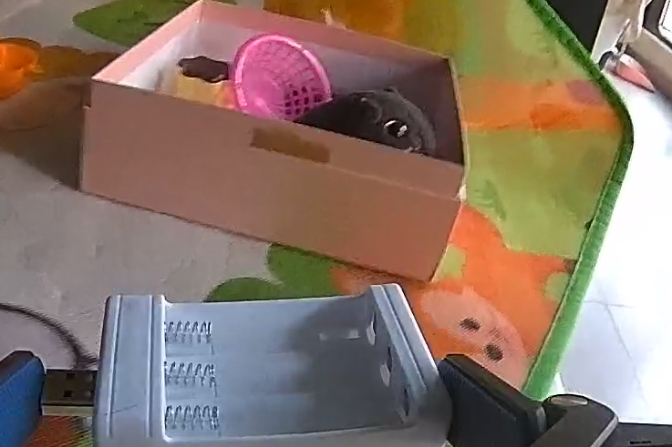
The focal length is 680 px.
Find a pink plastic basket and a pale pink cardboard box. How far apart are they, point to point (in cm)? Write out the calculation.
Pink plastic basket: at (280, 80), depth: about 45.5 cm
Pale pink cardboard box: at (381, 208), depth: about 33.0 cm
Offset across the image: about 9.5 cm
Depth offset = 45.5 - 33.0 = 12.5 cm
Distance = sqrt(offset across the image^2 + depth offset^2) = sqrt(9.5^2 + 12.5^2) = 15.7 cm
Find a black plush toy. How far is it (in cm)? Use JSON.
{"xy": [381, 117], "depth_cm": 33.1}
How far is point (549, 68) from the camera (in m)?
0.523
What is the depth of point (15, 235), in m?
0.328
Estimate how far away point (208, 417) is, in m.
0.130
